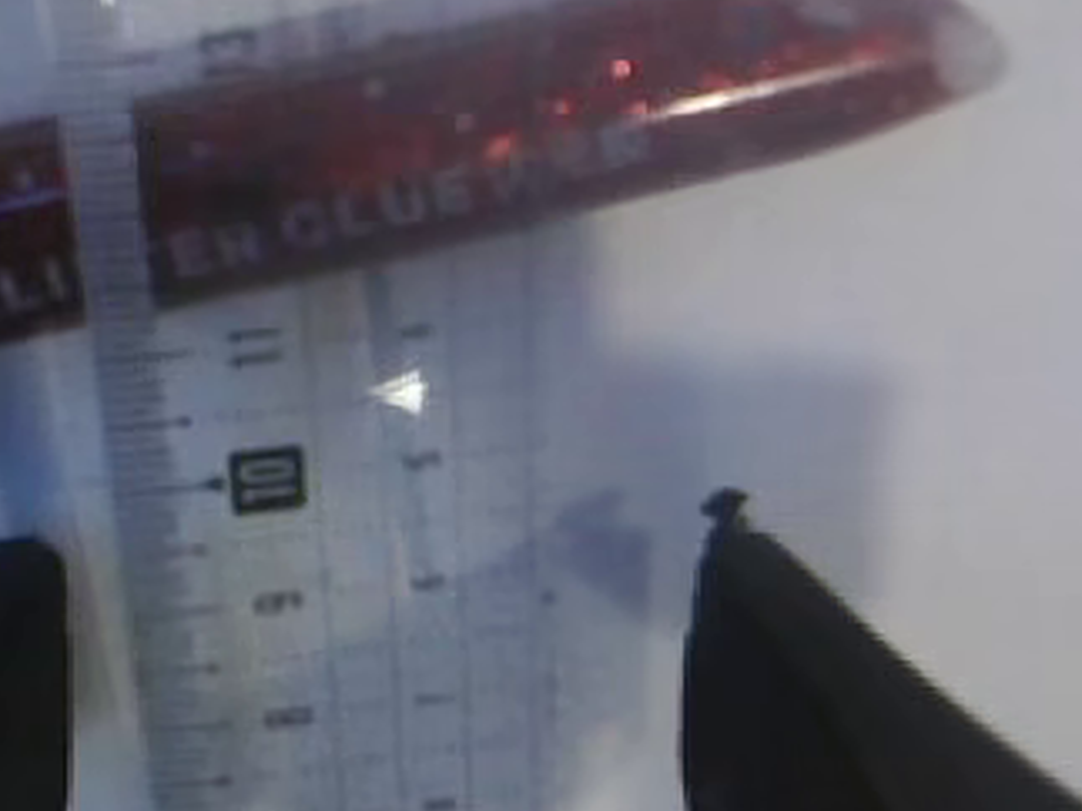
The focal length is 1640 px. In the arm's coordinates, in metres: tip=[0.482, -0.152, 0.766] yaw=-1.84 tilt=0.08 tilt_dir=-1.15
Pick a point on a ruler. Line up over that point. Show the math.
Ruler: pixel (336, 685)
Going straight down, the gripper lands at: (380, 654)
Offset right in the picture: about -0.003 m
Offset up in the picture: about 0.000 m
Picture right, in the arm's axes = (cos(yaw), sin(yaw)) = (cos(-1.84), sin(-1.84)) = (-0.266, -0.964)
Picture up, in the arm's axes = (-sin(yaw), cos(yaw)) = (0.964, -0.266)
Move = offset right * picture right + offset up * picture up = -0.003 * (-0.266, -0.964) + 0.000 * (0.964, -0.266) = (0.001, 0.003) m
Goal = tip + move = (0.482, -0.152) + (0.001, 0.003) = (0.483, -0.149) m
Distance to move = sqrt(0.001^2 + 0.003^2) = 0.003 m
Lined up to begin with (within 0.02 m)? 0.003 < 0.02, so yes
